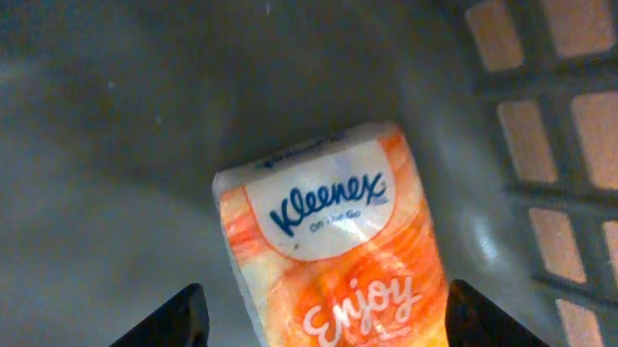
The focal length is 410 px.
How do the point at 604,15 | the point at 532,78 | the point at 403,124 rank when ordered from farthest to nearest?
1. the point at 403,124
2. the point at 532,78
3. the point at 604,15

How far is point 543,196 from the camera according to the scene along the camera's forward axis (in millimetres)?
120

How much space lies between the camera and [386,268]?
0.104 metres

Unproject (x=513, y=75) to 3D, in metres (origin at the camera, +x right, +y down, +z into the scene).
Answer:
(0.057, -0.027, 0.108)

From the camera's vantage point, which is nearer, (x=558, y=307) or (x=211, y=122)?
(x=211, y=122)

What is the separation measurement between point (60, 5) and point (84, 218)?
51 mm

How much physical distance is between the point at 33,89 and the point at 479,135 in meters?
0.124

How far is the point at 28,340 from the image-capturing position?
10.8cm

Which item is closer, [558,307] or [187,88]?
[187,88]

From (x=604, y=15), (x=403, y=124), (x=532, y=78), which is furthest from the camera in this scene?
(x=403, y=124)

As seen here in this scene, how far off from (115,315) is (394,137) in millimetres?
88

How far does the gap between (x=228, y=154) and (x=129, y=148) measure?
0.99 inches

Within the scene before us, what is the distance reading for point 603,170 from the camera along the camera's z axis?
9.8 centimetres

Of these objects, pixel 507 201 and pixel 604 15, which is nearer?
pixel 604 15

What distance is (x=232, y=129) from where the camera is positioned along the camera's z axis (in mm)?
114

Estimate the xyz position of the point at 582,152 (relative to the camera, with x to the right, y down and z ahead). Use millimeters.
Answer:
(71, -6, 101)

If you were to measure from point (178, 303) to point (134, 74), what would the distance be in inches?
2.30

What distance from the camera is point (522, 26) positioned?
0.099m

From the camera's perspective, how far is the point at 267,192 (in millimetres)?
95

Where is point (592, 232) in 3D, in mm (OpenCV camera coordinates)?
(80, 17, 110)

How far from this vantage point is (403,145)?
0.344ft

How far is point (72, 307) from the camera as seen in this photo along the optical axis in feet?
0.359

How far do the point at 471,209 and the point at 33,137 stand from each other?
130 mm
